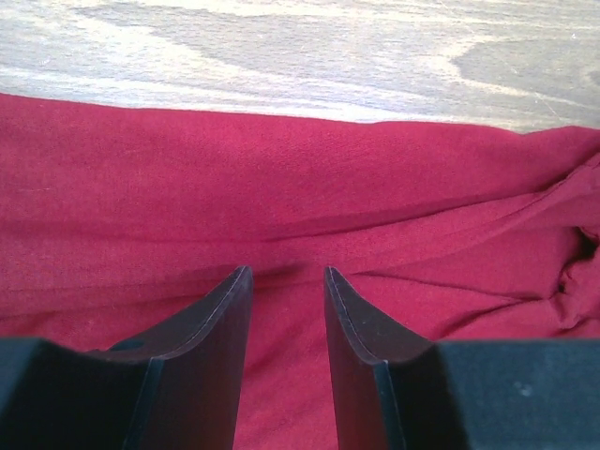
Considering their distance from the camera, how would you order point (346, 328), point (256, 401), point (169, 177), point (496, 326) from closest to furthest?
point (346, 328) → point (169, 177) → point (256, 401) → point (496, 326)

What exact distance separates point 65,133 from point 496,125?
22.8 centimetres

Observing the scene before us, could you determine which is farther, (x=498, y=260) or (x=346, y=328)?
(x=498, y=260)

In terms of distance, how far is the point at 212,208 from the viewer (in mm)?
165

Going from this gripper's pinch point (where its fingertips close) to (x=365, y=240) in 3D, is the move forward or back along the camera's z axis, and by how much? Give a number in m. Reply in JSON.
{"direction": "forward", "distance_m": 0.035}

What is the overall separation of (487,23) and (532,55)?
0.123 feet

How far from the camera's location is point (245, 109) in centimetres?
17.9

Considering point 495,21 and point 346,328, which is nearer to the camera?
point 346,328

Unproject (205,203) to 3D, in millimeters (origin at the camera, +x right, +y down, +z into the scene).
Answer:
(-43, -11, 164)

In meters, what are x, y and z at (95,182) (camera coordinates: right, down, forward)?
(-0.087, -0.020, 0.152)

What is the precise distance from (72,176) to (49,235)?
0.085 ft

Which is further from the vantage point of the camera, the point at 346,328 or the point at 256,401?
the point at 256,401

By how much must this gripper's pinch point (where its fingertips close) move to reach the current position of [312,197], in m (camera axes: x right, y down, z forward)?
(0.011, -0.034, 0.028)

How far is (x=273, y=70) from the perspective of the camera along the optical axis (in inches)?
7.13

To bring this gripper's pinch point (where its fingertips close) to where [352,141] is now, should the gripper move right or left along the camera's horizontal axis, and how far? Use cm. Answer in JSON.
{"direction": "right", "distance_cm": 3.1}

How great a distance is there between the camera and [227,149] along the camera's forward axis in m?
0.16

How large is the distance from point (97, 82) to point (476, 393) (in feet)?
0.60

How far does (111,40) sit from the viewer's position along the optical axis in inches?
6.30

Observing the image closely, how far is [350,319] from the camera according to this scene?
0.295 feet

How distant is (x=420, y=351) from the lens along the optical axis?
6.8cm

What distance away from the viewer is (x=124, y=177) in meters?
0.15

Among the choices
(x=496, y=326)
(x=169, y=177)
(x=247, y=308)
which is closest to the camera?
(x=247, y=308)

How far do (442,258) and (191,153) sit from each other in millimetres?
142

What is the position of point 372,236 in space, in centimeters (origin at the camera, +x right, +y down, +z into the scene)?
(3.5, 0.4, 18.5)

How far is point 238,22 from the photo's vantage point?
175 mm

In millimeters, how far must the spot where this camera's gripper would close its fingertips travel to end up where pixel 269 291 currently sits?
33

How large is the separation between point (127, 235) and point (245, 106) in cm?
8.1
